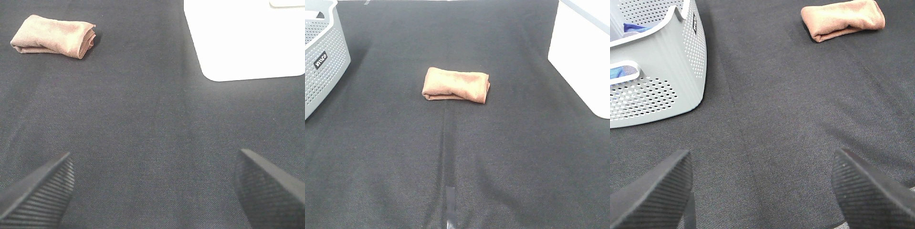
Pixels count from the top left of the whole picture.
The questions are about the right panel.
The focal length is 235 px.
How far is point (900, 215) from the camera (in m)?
0.067
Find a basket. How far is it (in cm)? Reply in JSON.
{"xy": [653, 71], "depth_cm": 36.2}
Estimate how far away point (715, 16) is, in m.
0.667
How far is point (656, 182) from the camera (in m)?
0.085
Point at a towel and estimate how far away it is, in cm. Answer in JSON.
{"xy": [843, 19], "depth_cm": 54.4}
